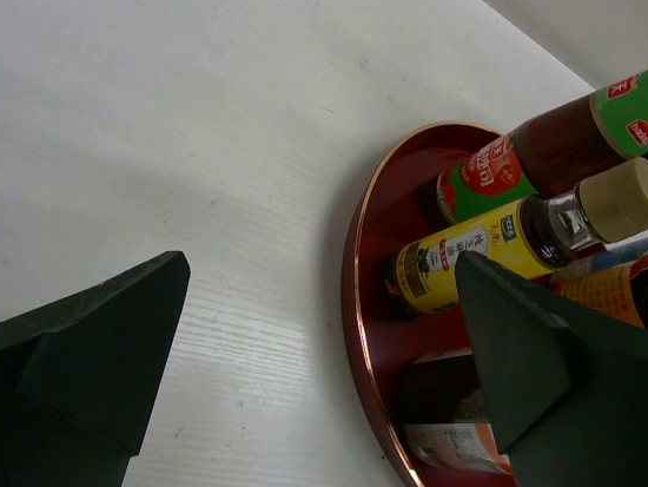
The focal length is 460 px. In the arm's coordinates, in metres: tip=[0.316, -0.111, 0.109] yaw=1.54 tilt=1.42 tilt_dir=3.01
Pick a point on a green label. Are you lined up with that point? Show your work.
Green label: at (637, 114)
Where the gripper would land if it went straight down: (211, 326)
Offset right in the picture ≈ 0.146 m
Offset up in the picture ≈ 0.091 m
Picture right, in the arm's axes = (cos(yaw), sin(yaw)) = (cos(1.54), sin(1.54)) = (0.031, 1.000)
Picture up, in the arm's axes = (-sin(yaw), cos(yaw)) = (-1.000, 0.031)
Move = offset right × picture right + offset up × picture up = 0.146 × (0.031, 1.000) + 0.091 × (-1.000, 0.031) = (-0.086, 0.149) m
Goal = tip + move = (0.316, -0.111) + (-0.086, 0.149) = (0.230, 0.038) m
Distance to move = √((-0.086)² + 0.149²) = 0.172 m
Lined up (within 0.02 m)? 0.172 ≥ 0.02, so no
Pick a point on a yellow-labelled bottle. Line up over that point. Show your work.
Yellow-labelled bottle: at (533, 234)
Where the gripper would land if it went straight down: (211, 326)
Offset right in the picture ≈ 0.104 m
Offset up in the picture ≈ 0.032 m
Picture right, in the arm's axes = (cos(yaw), sin(yaw)) = (cos(1.54), sin(1.54)) = (0.031, 1.000)
Picture up, in the arm's axes = (-sin(yaw), cos(yaw)) = (-1.000, 0.031)
Move = offset right × picture right + offset up × picture up = 0.104 × (0.031, 1.000) + 0.032 × (-1.000, 0.031) = (-0.029, 0.105) m
Goal = tip + move = (0.316, -0.111) + (-0.029, 0.105) = (0.287, -0.006) m
Distance to move = √((-0.029)² + 0.105²) = 0.109 m
Lined up before moving (within 0.02 m)? 0.109 ≥ 0.02, so no
